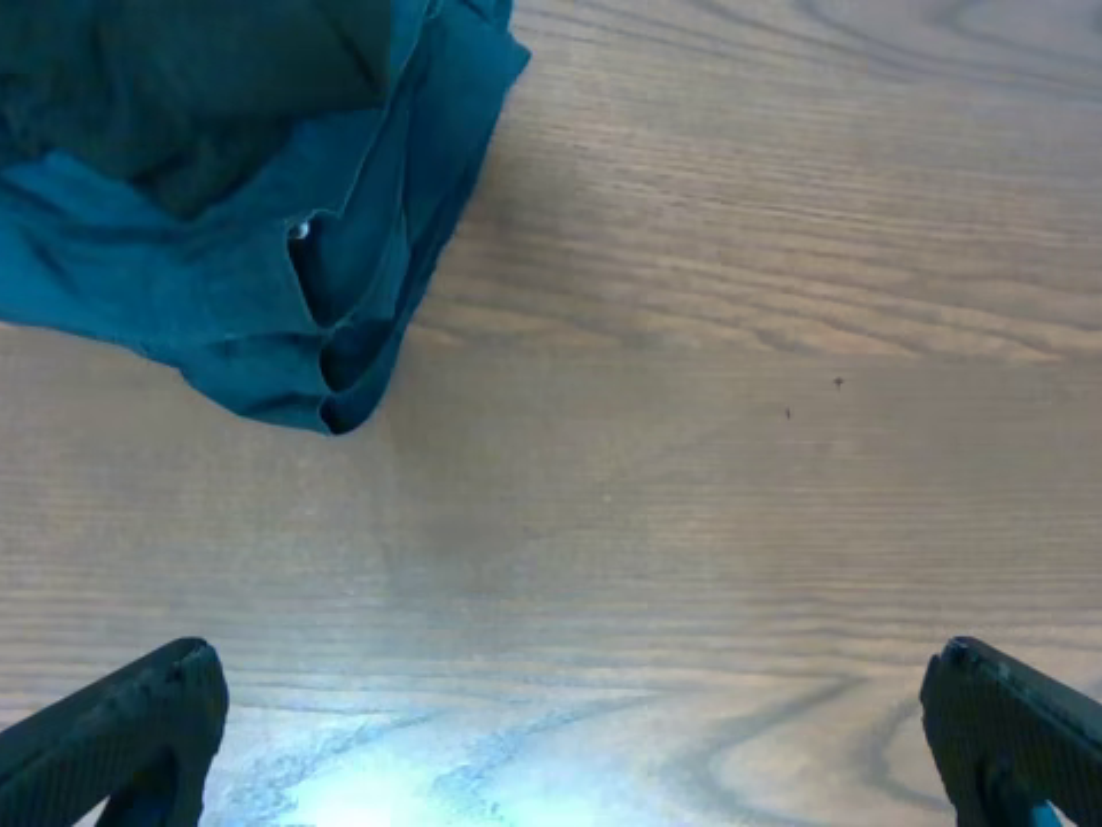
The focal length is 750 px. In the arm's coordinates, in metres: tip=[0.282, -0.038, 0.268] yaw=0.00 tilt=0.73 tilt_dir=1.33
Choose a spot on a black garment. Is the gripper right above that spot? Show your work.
Black garment: pixel (164, 88)
Where the gripper would land: (449, 623)
Gap right in the picture ≈ -0.123 m
Gap up in the picture ≈ 0.196 m
Picture right, in the arm's axes = (cos(yaw), sin(yaw)) = (cos(0.00), sin(0.00)) = (1.000, 0.000)
Picture up, in the arm's axes = (-sin(yaw), cos(yaw)) = (0.000, 1.000)
Move = gap right × picture right + gap up × picture up = -0.123 × (1.000, 0.000) + 0.196 × (0.000, 1.000) = (-0.123, 0.196) m
Goal = tip + move = (0.282, -0.038) + (-0.123, 0.196) = (0.159, 0.158) m
Distance to move = √((-0.123)² + 0.196²) = 0.231 m
Lined up (within 0.02 m)? 0.231 ≥ 0.02, so no
